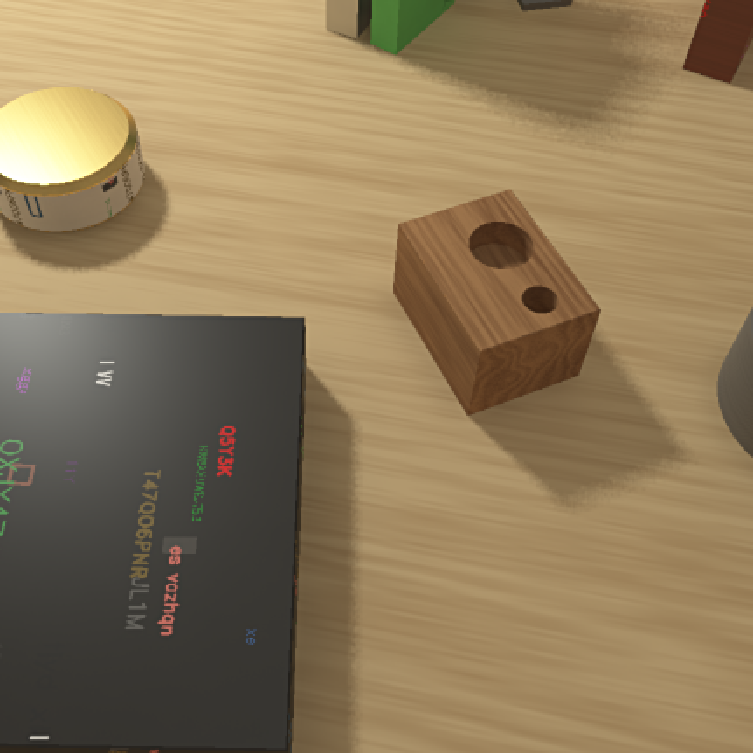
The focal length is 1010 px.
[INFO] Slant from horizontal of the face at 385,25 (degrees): 90
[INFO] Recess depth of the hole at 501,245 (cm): 1.5
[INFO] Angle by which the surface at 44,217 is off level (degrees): 90
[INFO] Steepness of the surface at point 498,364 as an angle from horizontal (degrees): 90
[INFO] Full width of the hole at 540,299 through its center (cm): 1.6
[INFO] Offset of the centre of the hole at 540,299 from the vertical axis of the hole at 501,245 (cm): 3.6
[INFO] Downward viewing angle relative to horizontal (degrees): 54
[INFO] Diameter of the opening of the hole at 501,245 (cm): 3.0
